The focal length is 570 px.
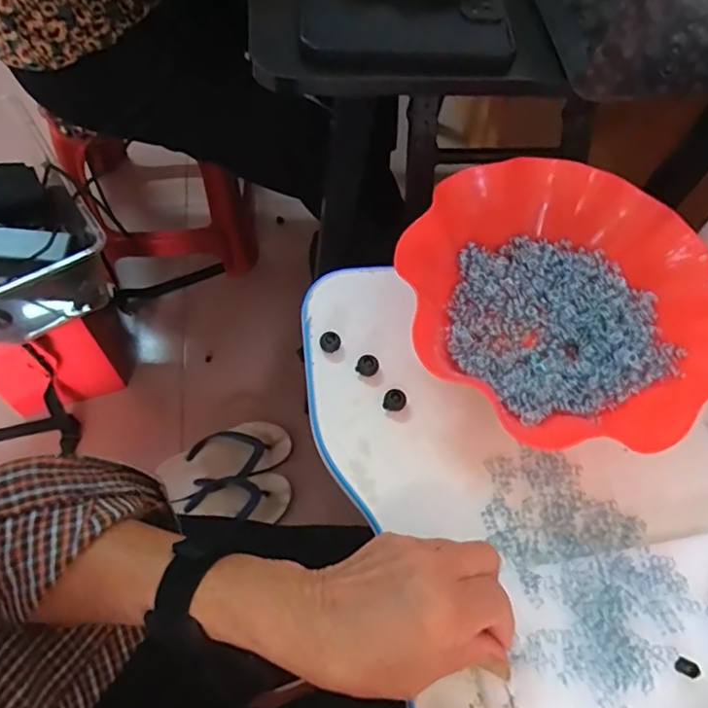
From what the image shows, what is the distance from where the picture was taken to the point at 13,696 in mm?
334

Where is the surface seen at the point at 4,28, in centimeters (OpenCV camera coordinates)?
(-42.1, -39.2, 66.0)

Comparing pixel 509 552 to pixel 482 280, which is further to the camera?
pixel 482 280

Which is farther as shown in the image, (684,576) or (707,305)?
(707,305)

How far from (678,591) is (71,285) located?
78.2 centimetres

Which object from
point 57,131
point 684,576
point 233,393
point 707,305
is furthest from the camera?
point 233,393

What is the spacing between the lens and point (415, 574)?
0.960ft

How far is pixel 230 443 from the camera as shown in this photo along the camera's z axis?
1016 millimetres

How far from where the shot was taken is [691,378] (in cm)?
39.8

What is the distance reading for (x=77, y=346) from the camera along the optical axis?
0.98 m

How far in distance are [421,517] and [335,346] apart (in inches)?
5.29

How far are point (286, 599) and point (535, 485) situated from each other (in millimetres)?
190

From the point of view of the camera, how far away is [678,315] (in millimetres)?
424

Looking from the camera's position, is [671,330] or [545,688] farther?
[671,330]

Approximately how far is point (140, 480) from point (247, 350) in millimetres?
782

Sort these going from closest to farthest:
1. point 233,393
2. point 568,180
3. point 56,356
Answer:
point 568,180 → point 56,356 → point 233,393

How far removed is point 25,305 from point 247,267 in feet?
1.57

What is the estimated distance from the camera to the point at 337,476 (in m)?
0.39

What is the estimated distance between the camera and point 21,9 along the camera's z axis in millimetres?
644

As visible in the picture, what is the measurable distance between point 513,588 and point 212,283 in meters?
0.97

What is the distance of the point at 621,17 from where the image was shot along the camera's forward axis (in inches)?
15.95

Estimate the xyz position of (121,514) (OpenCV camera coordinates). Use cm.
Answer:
(-13.9, 9.6, 33.5)

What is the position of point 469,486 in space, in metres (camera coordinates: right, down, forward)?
(0.078, 0.090, 0.393)
